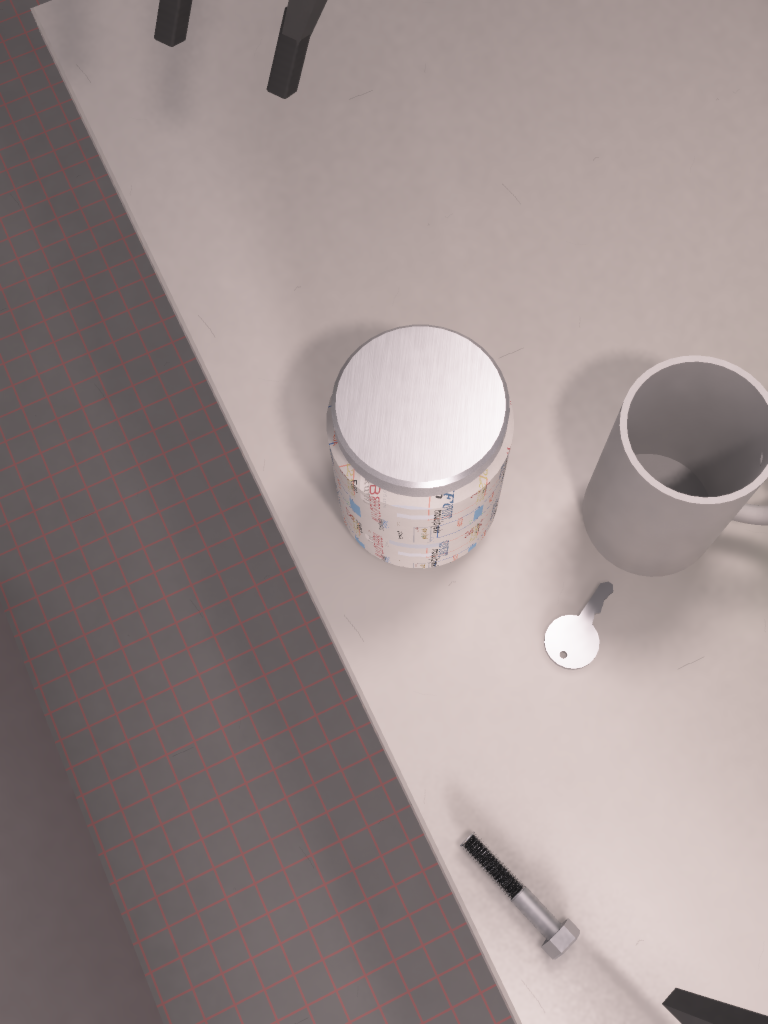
Which one's further back, the key at x=577, y=633 or the jar at x=419, y=444?
(A) the jar (B) the key
B
camera-to-surface at x=196, y=783 minus camera-to-surface at x=368, y=406?
(A) 546 mm (B) 872 mm
B
Tell me which of the bolt at x=525, y=901 and the surface at x=283, y=28 sits nearer to the lens.
(A) the bolt at x=525, y=901 (B) the surface at x=283, y=28
B
Give the 3D distance separating the bolt at x=525, y=901 and the jar at x=419, y=444.
(A) 417 mm (B) 214 mm (C) 57 mm (D) 110 mm
B
